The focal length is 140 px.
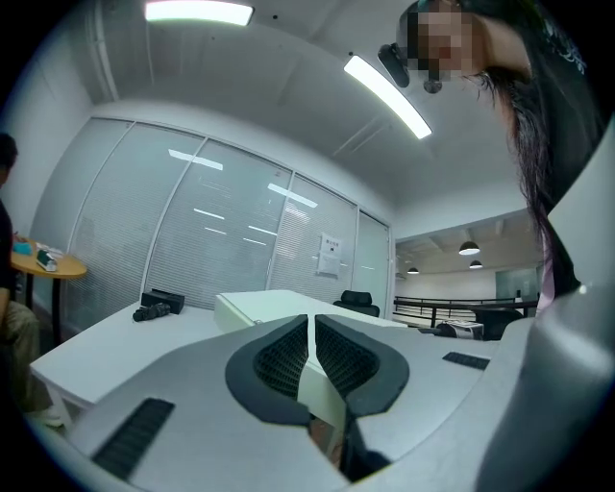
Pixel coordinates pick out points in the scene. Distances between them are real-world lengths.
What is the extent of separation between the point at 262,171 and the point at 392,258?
7.674 ft

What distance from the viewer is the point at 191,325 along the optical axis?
1.811ft

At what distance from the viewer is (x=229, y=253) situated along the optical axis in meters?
1.148

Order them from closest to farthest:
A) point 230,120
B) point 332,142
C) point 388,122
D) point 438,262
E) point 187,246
point 187,246 → point 230,120 → point 388,122 → point 332,142 → point 438,262

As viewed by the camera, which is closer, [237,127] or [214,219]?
[214,219]

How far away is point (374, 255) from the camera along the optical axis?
2071mm

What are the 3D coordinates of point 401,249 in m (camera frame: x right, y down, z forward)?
(3.822, 0.124, 5.353)

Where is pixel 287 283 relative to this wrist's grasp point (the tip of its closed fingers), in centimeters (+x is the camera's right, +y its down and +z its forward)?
(-20.2, 31.1, 125.7)

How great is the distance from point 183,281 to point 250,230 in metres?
0.716

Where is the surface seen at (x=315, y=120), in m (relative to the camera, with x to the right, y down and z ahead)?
(0.116, -1.883, 1.766)

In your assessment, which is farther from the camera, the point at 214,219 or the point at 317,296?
the point at 317,296

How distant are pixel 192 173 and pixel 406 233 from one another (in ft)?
9.867

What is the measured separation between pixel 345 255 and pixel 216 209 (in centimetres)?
148.6

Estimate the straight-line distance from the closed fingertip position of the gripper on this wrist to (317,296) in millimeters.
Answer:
1481

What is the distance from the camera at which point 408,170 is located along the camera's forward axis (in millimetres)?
2326

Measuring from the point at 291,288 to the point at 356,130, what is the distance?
2.396m

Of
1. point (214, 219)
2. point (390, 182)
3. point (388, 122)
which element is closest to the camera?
point (214, 219)

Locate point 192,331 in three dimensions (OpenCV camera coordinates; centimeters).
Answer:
(-51.0, 37.6, 48.8)

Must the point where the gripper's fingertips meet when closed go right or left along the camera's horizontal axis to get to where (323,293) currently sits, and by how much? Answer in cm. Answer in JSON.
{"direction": "right", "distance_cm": 16.2}

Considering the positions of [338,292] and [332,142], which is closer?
[338,292]

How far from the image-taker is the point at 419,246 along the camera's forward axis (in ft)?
16.256

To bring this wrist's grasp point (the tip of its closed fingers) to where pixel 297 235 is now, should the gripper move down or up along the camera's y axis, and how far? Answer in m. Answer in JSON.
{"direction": "up", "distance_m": 0.161}

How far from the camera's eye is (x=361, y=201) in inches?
81.77

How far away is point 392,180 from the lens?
266.7 cm

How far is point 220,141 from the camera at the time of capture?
1.178 m

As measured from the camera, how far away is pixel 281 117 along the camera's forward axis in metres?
1.560

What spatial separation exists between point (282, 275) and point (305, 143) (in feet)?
5.584
